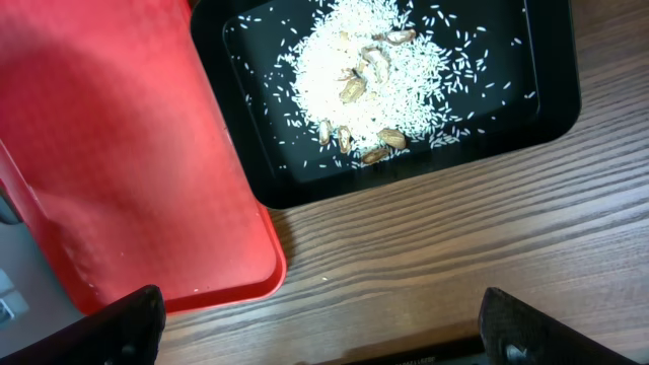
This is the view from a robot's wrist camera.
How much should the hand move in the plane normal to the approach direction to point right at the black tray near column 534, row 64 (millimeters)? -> Move 173 millimeters right and 48 millimeters up.
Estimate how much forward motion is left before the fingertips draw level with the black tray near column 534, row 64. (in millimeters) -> Roughly 212 millimeters ahead of the tips.
